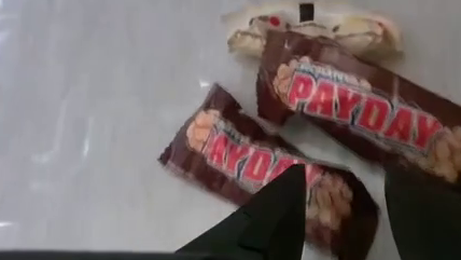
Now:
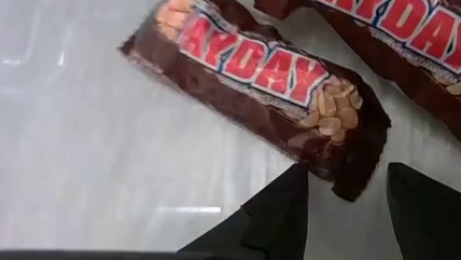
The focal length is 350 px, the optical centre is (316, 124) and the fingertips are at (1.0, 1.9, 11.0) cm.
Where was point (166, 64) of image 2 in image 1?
[196, 170]
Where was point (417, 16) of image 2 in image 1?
[383, 114]
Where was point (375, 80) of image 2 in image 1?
[363, 161]
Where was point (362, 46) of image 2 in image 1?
[346, 139]
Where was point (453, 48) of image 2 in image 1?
[417, 133]
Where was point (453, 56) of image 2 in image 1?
[418, 139]
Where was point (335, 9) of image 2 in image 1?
[320, 116]
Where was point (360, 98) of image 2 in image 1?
[350, 191]
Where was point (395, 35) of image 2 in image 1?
[370, 129]
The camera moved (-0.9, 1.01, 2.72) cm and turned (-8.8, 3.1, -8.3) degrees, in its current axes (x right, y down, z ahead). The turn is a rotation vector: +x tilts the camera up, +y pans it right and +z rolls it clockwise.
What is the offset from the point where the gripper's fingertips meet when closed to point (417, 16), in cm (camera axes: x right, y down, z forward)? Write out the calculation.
In image 1: (383, 114)
Lens distortion: small
Without the rotation = (383, 114) rotated by (8.8, -3.1, 8.3) degrees = (369, 69)
Shift in y = 69 - 16 = 53 px
Pixels from centre = 69 - 124 = -55 px
Depth = (focal length × move down - pixels from centre × move ahead) / shift = (350 × 1.01 - (-55) × 2.72) / 53 = (353.5 - (-149.6)) / 53 = 503.1 / 53 = 9.5 cm
Right of the camera = (x - centre x) × depth / focal length = (417 - 316) × 9.5 / 350 = 2.7 cm
Down from the camera = (y - centre y) × depth / focal length = (16 - 124) × 9.5 / 350 = -2.9 cm
Offset = (right, down, depth) - fingertips = (2.7, -2.9, 9.5) - (1.0, 1.9, 11.0) = (1.7, -4.8, -1.5) cm
Is that point where the fingertips would close? no
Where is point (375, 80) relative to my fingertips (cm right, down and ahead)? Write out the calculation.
In image 1: (363, 161)
Lens distortion: small
Without the rotation = (363, 161) rotated by (8.8, -3.1, 8.3) degrees = (342, 112)
Shift in x = 342 - 375 = -33 px
Pixels from centre = 342 - 316 = 26 px
Depth = (focal length × move right - pixels from centre × move ahead) / shift = (350 × (-0.9) - 26 × 2.72) / (-33) = (-315 - 70.72) / (-33) = -385.72 / (-33) = 11.7 cm
Right of the camera = (x - centre x) × depth / focal length = (375 - 316) × 11.7 / 350 = 2.0 cm
Down from the camera = (y - centre y) × depth / focal length = (80 - 124) × 11.7 / 350 = -1.5 cm
Offset = (right, down, depth) - fingertips = (2.0, -1.5, 11.7) - (1.0, 1.9, 11.0) = (1.0, -3.4, 0.7) cm
Is that point where the fingertips would close? no
